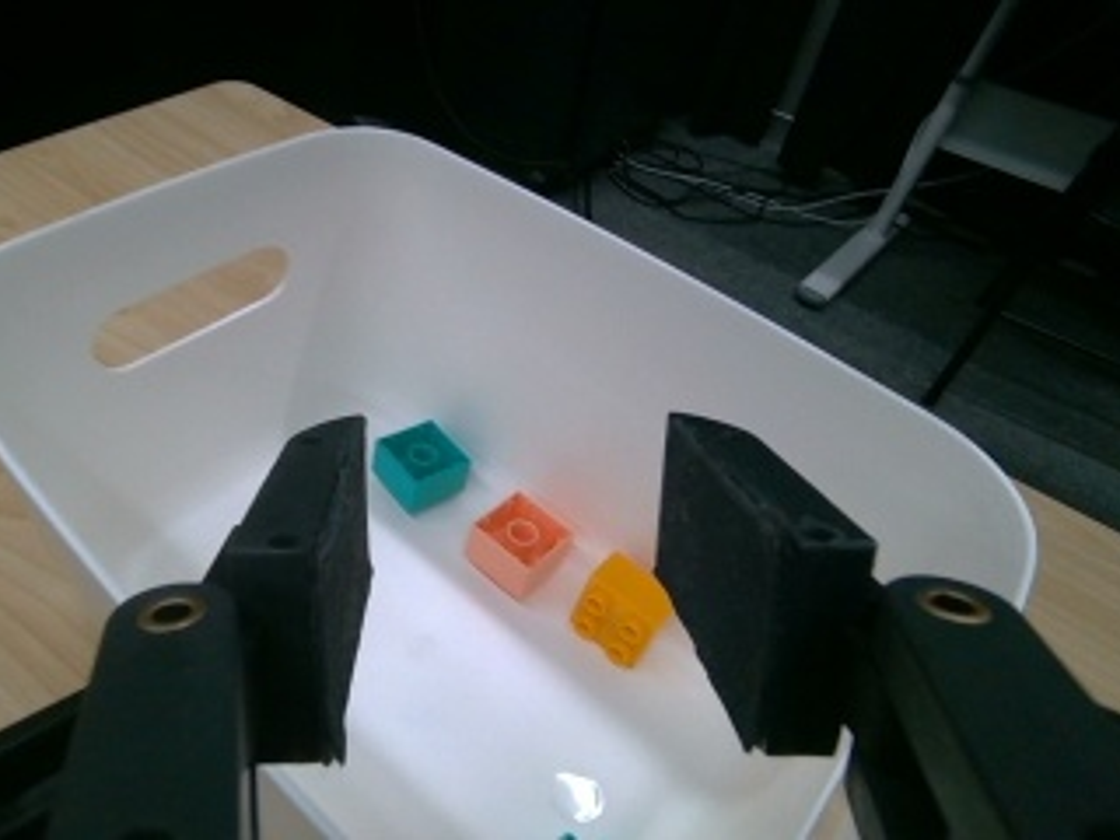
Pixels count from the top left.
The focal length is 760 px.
Q: Ranking the objects by how close they appear to the image's bottom edge, closest first, does the orange brick located at (621, 610) rank above the teal brick located at (421, 467)?
A: yes
Q: Reading the image line by line, starting at the top like a page of text, which of the orange brick located at (621, 610) or the teal brick located at (421, 467) comes later?
A: the orange brick
Q: If the teal brick located at (421, 467) and the orange brick located at (621, 610) traded places in a tray, with the teal brick located at (421, 467) moving to where the orange brick located at (621, 610) is, which way in the image would the teal brick located at (421, 467) move, right or left?
A: right
Q: After rotating the image a quarter turn to the right, would the orange brick located at (621, 610) sit below or above the teal brick located at (421, 467)?
A: below
